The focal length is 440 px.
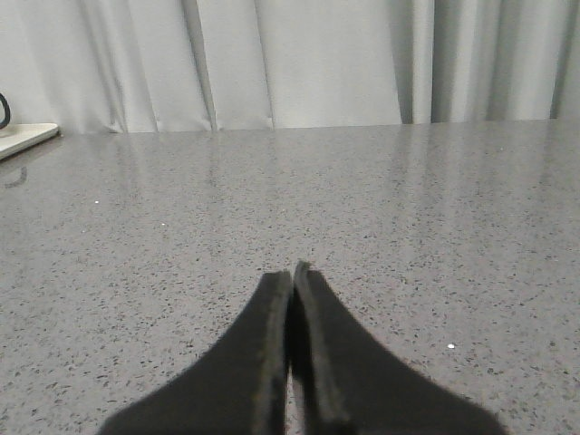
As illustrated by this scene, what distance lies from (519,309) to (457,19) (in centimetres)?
51.4

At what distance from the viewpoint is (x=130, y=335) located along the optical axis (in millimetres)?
248

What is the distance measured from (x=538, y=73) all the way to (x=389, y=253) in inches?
19.10

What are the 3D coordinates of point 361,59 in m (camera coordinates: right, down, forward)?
(0.101, -0.198, 0.640)

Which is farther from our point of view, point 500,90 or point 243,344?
point 500,90

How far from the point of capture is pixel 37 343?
0.246 m

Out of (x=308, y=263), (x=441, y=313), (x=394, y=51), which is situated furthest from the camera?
(x=394, y=51)

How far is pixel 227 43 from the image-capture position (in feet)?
2.062

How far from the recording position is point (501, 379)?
206mm

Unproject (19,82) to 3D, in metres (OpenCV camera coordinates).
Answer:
(-0.418, -0.176, 0.690)

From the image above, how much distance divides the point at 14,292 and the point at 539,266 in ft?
1.130

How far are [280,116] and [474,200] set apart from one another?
0.367 metres

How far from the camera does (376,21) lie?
0.621 m

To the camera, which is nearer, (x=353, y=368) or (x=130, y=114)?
(x=353, y=368)

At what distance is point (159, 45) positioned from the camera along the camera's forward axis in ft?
2.096

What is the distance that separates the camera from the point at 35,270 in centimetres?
32.0

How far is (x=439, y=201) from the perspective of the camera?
39.7cm

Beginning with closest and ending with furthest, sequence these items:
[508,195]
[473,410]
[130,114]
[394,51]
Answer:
[473,410], [508,195], [394,51], [130,114]

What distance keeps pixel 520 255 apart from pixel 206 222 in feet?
0.795

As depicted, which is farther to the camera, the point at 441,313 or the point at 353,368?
the point at 441,313

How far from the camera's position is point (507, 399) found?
0.196 meters

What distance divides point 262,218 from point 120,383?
7.49 inches

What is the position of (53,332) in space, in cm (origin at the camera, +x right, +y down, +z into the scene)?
(-13.5, 7.7, 25.5)
